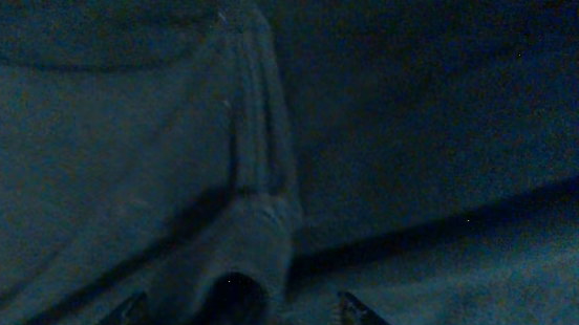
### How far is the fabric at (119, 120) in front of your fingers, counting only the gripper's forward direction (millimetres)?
Around 44mm.

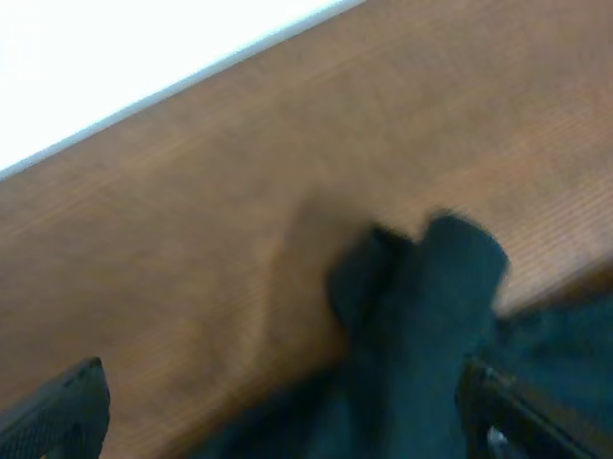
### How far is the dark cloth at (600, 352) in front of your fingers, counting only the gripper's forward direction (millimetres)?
Around 41mm.

